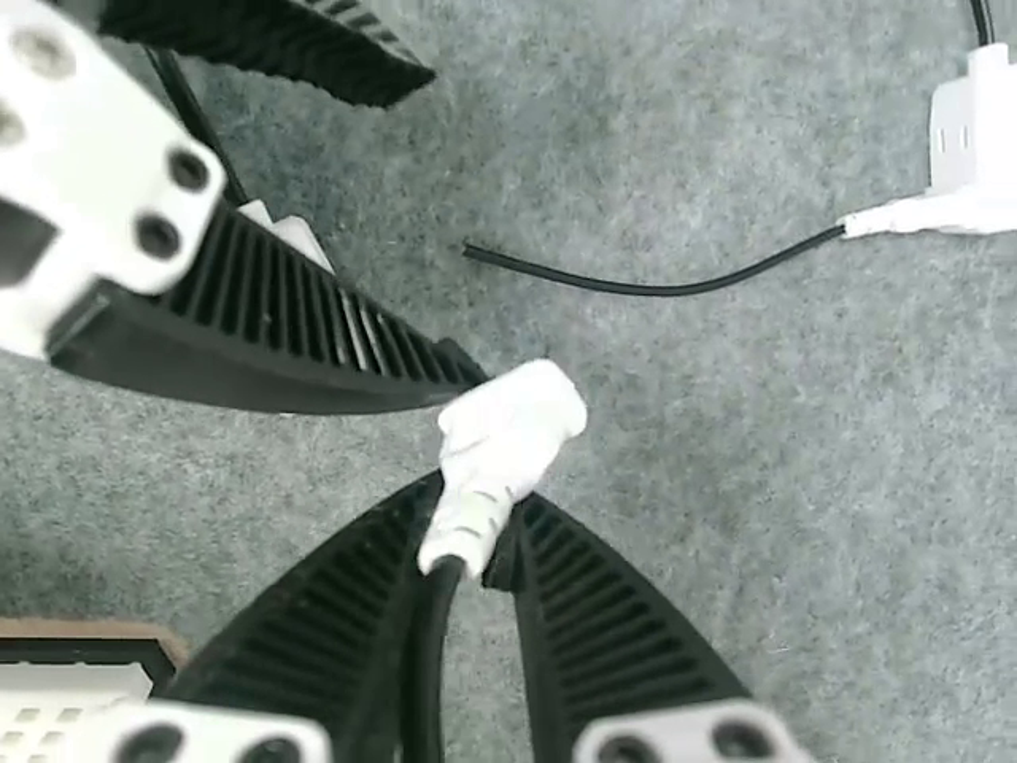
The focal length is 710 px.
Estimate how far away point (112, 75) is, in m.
0.080
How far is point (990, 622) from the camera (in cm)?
29.4
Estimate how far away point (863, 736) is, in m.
0.292
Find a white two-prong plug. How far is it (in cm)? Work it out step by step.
Location: (506, 426)
Edge pixels: (419, 550), (553, 363)
Apparent size = √((553 − 419)² + (550 − 363)²) = 230 px
True size ≈ 4.0 cm
Depth = focal length × true size ÷ apparent size = 710 × 4.0 ÷ 230 = 12.3 cm
